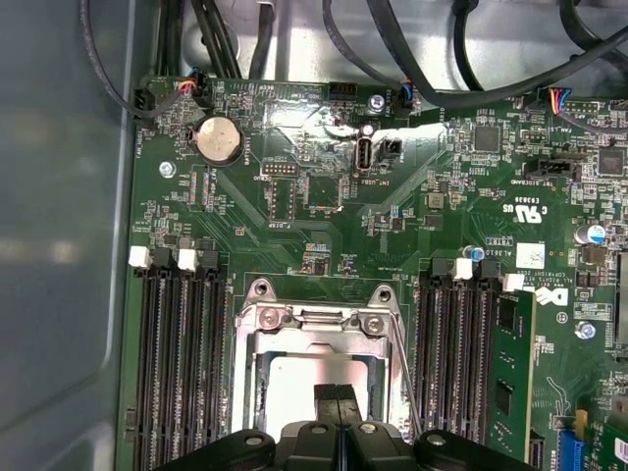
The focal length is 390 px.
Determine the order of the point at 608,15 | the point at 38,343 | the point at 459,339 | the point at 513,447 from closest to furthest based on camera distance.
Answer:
the point at 38,343, the point at 513,447, the point at 459,339, the point at 608,15

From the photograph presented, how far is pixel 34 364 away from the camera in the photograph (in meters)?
0.126

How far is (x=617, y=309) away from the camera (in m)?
0.176

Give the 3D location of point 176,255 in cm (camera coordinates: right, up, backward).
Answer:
(-6.2, -0.7, -17.7)

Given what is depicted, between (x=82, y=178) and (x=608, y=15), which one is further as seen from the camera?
(x=608, y=15)

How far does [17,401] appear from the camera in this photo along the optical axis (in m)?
0.119

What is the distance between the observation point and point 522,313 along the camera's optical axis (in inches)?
5.92

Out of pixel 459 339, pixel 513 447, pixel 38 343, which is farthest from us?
pixel 459 339

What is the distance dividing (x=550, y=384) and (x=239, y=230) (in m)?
0.159

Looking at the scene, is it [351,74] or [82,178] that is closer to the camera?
[82,178]

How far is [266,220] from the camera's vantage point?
0.178 m

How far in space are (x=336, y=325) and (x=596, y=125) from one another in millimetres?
152

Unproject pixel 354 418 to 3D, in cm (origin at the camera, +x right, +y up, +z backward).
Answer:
(1.3, -5.4, -11.8)

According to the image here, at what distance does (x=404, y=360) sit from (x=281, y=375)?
5.5 cm

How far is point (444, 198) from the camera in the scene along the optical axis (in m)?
0.178

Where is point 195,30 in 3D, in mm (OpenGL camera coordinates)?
(-59, 106, -196)

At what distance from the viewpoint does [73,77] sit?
138 mm

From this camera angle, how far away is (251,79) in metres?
0.180

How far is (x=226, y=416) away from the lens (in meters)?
0.175

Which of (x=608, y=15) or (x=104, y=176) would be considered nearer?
(x=104, y=176)

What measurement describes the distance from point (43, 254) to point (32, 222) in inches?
0.47

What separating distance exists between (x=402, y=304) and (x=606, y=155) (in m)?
0.117

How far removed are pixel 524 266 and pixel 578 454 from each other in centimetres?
8.3
